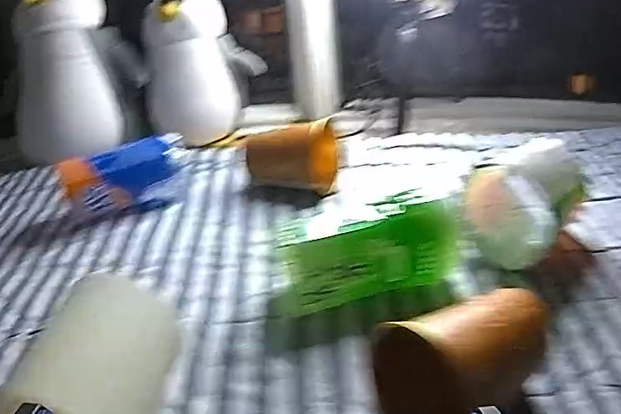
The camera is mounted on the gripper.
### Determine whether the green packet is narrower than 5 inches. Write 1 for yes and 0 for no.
1

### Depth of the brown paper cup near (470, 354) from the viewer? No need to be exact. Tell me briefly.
Somewhere near 8 inches.

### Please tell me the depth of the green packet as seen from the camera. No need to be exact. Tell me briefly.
Maybe 13 inches.

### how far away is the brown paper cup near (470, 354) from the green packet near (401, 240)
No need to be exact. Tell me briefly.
5 inches or so.

